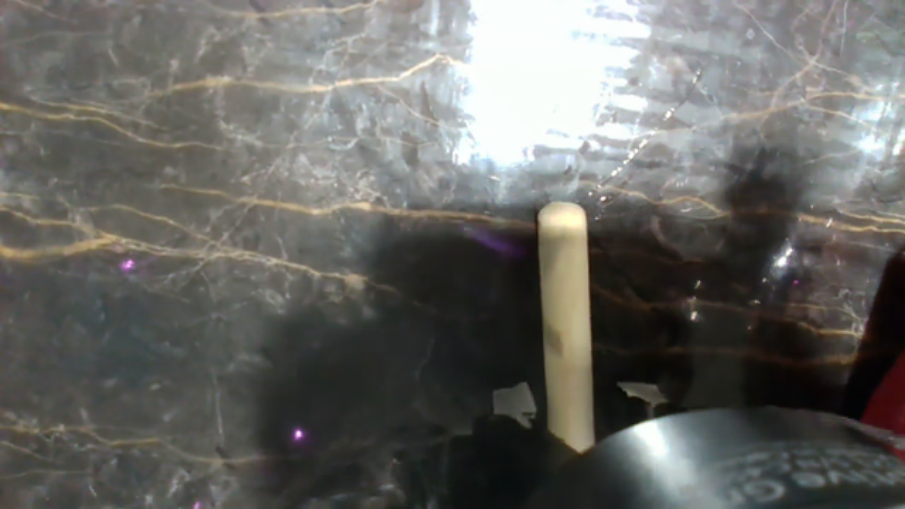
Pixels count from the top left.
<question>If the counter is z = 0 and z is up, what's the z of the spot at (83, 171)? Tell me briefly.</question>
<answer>Measured up from the counter, the spot at (83, 171) is at 0cm.</answer>
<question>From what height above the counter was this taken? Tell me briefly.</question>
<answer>The lens's height over the counter is 21cm.</answer>
